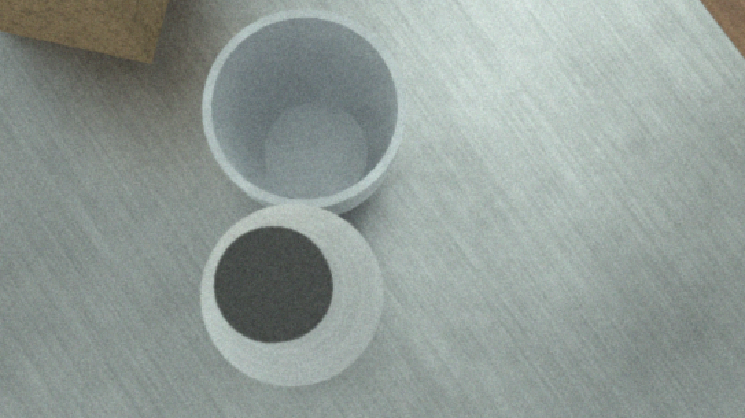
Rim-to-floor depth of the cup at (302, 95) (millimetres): 71 mm
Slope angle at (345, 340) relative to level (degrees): 63°
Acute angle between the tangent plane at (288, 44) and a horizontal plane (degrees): 87°
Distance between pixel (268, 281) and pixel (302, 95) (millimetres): 186 mm
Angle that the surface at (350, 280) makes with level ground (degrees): 63°
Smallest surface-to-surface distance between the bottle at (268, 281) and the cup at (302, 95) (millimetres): 5 mm
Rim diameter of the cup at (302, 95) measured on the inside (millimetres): 73 mm
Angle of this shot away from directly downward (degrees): 10°
